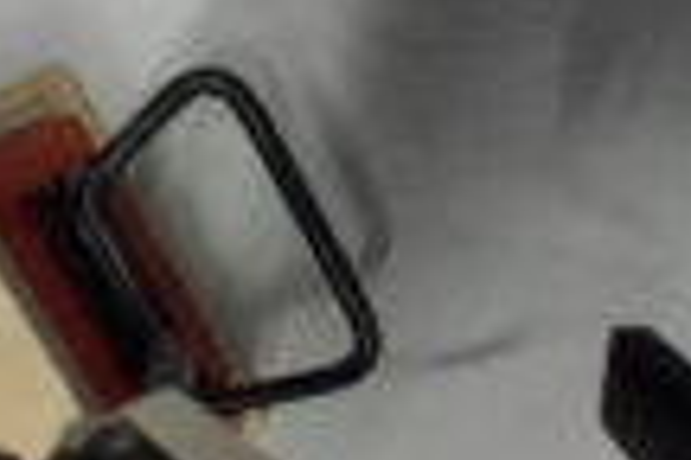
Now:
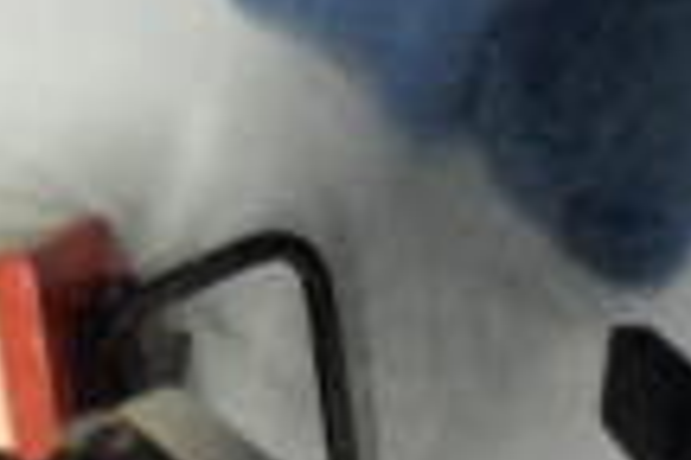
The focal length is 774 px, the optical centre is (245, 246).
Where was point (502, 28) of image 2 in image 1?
out of view
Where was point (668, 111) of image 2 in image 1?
out of view
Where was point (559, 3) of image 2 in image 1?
out of view
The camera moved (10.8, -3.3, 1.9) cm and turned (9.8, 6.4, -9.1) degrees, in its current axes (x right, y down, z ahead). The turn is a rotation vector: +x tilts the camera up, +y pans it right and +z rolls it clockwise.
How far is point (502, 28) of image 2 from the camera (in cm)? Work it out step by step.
Match in image 1: out of view, so can't triangulate
Depth by eye ~ 17.7 cm
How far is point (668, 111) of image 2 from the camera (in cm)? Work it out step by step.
Match in image 1: out of view, so can't triangulate
Depth by eye ~ 16.0 cm
